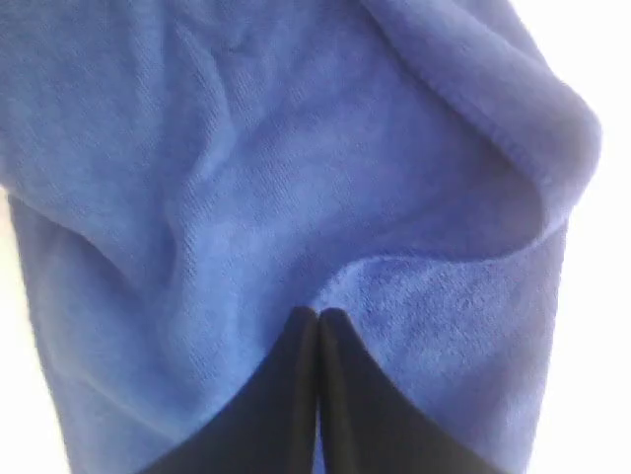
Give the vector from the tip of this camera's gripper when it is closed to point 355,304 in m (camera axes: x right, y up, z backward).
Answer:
(0.012, 0.004, -0.043)

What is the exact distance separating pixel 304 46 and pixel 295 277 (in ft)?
0.254

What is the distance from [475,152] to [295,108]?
6.4 cm

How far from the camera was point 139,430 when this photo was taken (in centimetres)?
16.3

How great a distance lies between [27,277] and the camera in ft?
0.530

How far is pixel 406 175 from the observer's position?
16.8 centimetres

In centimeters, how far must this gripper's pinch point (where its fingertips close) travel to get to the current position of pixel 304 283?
4.4

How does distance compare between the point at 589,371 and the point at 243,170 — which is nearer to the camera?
the point at 243,170

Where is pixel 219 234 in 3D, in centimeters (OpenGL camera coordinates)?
(-3.1, -0.6, -15.7)

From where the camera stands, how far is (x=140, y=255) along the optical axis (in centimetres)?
15.8

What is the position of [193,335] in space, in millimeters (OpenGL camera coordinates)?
(-38, -38, -155)

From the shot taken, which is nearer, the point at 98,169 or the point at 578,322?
the point at 98,169

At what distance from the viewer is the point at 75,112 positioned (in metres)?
0.153

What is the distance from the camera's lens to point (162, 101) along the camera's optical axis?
157 millimetres

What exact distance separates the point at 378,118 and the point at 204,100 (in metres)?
0.058

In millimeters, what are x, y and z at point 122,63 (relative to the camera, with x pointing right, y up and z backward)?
(-61, 48, -156)

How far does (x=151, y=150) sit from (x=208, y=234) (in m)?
0.033

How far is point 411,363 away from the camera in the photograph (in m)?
0.164

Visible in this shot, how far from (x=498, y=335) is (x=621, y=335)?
0.071m

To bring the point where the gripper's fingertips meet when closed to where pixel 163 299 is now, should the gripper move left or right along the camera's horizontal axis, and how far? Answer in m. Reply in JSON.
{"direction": "left", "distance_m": 0.050}

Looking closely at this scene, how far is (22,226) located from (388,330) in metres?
0.126

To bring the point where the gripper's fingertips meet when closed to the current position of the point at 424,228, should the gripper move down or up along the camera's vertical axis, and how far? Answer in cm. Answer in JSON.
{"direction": "up", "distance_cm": 2.9}

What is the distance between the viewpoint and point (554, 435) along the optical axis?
20.0 centimetres

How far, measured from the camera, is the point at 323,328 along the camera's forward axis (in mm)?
103
